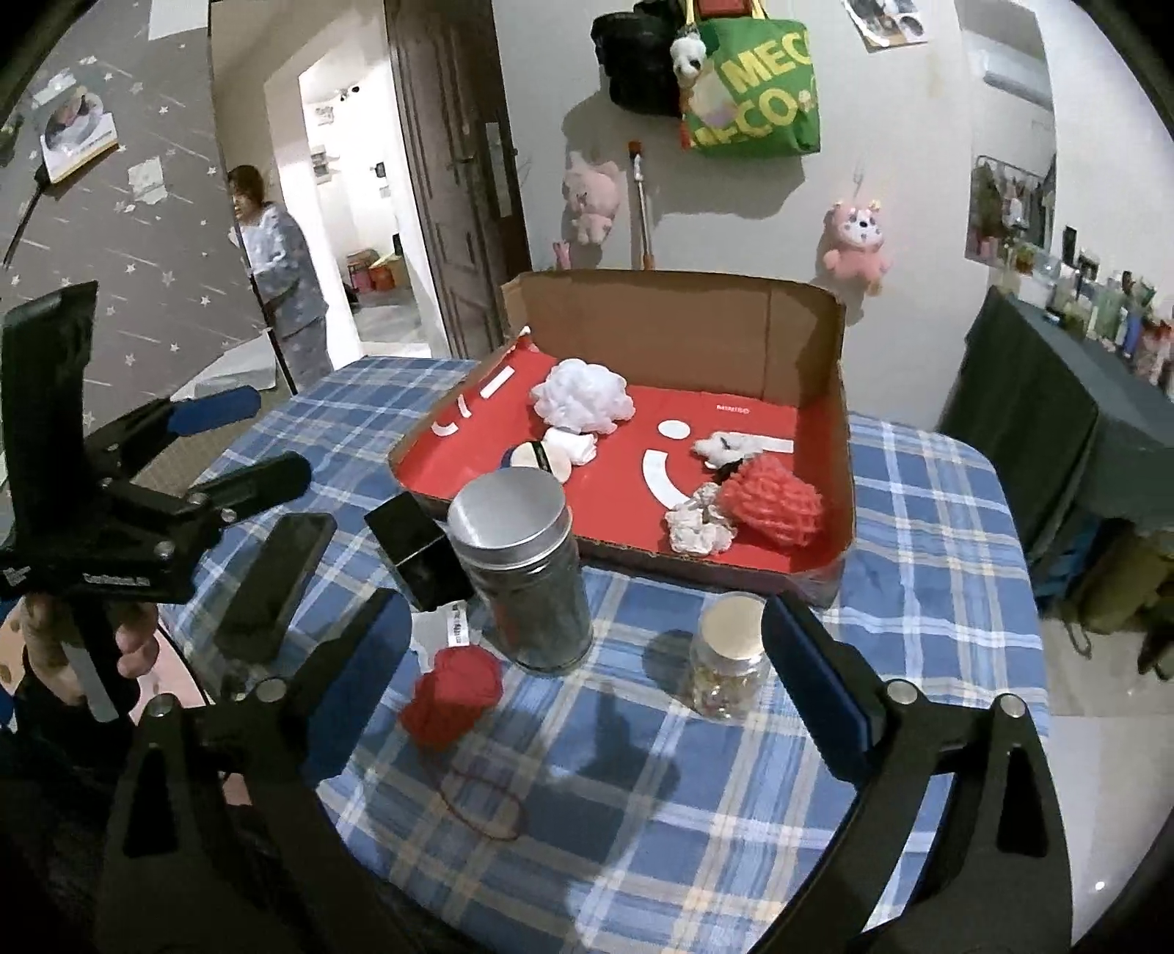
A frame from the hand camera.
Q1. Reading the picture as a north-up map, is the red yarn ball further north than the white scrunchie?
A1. no

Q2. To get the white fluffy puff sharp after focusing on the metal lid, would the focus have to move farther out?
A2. yes

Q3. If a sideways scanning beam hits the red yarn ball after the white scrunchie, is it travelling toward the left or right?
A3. left

